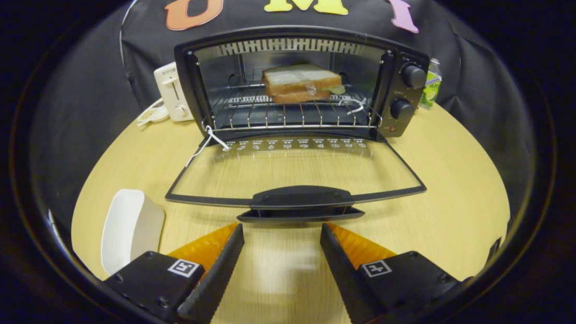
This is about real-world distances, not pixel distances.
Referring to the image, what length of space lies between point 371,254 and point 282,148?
0.209 meters

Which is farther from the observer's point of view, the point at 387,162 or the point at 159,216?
the point at 387,162

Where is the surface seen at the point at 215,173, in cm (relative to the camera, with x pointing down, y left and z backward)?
(1.9, 10.3, -22.4)

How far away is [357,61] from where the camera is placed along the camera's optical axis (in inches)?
9.30

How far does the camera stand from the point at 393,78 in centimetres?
17.1

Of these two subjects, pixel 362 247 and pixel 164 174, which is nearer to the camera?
pixel 362 247

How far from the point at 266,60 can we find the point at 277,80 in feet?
0.475

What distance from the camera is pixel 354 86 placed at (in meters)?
0.286

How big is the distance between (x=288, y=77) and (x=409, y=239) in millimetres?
313

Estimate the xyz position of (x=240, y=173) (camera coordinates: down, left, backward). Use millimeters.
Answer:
(18, 65, -225)

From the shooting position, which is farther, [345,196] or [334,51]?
[334,51]

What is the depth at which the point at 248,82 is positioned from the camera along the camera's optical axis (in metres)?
0.353

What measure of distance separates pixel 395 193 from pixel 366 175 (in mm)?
83

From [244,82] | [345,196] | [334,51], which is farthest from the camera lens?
[244,82]

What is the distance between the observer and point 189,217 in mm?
169

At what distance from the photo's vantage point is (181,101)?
289mm

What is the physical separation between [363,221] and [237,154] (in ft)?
0.684

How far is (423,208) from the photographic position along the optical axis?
0.170 meters

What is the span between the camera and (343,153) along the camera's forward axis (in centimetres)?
25.1

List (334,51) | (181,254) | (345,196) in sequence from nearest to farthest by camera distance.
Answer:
(181,254), (345,196), (334,51)

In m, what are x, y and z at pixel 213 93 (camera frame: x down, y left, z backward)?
(-0.125, 0.119, -0.229)

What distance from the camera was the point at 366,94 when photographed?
0.241 meters

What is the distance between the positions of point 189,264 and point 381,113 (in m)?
0.297
